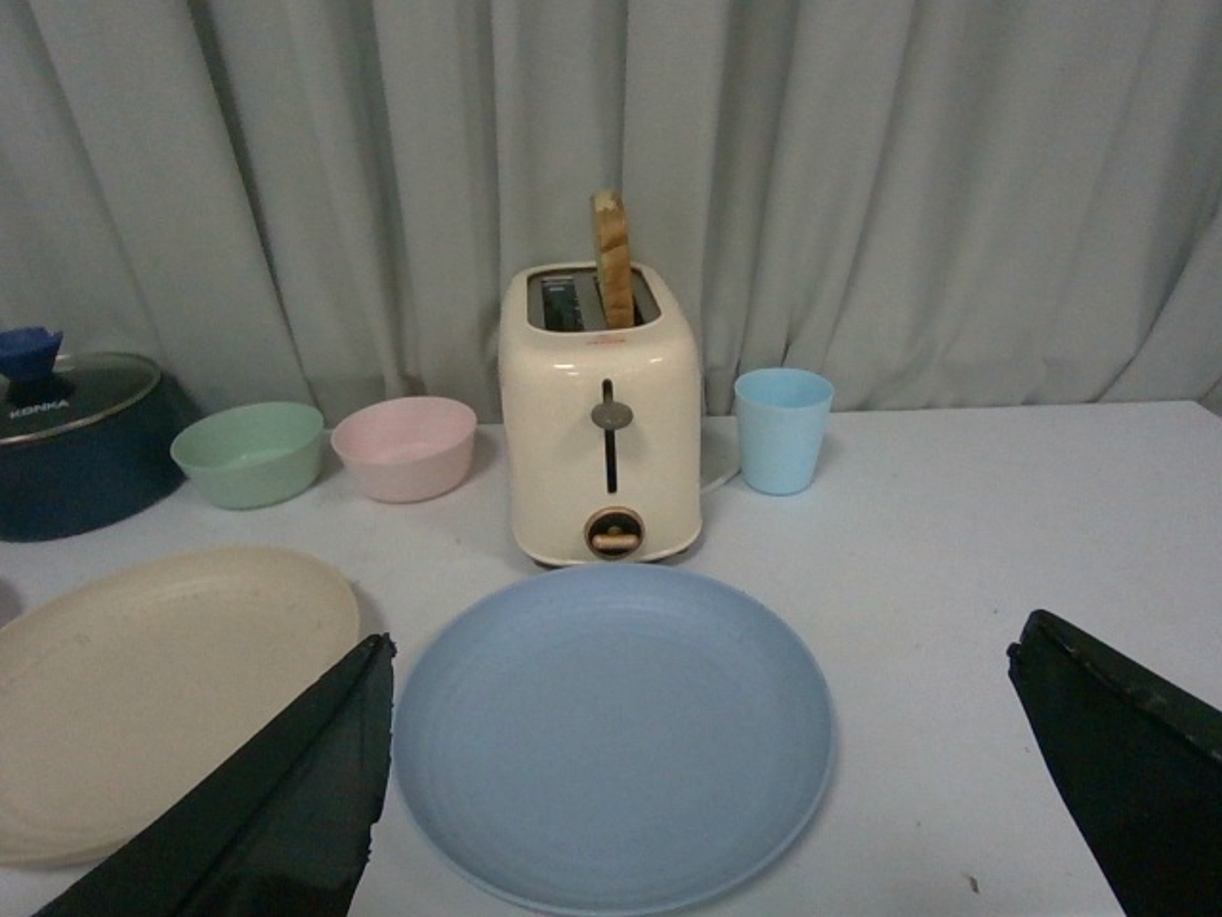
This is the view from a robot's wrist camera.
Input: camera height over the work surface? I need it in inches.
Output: Approximately 13.0 in.
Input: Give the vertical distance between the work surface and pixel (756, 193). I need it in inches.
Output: Approximately 8.5 in.
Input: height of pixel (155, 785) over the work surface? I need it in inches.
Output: Approximately 0.0 in.
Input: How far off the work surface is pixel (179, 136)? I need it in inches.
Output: Approximately 10.7 in.
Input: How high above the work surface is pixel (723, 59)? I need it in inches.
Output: Approximately 12.4 in.
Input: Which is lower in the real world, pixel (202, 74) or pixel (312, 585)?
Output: Pixel (312, 585).
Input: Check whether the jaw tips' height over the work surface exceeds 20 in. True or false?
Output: False.
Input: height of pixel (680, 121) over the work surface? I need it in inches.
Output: Approximately 10.8 in.
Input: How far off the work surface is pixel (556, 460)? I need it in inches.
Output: Approximately 3.9 in.
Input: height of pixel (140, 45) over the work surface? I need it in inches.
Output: Approximately 13.0 in.
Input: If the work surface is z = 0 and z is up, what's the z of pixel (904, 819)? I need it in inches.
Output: Approximately 0.0 in.
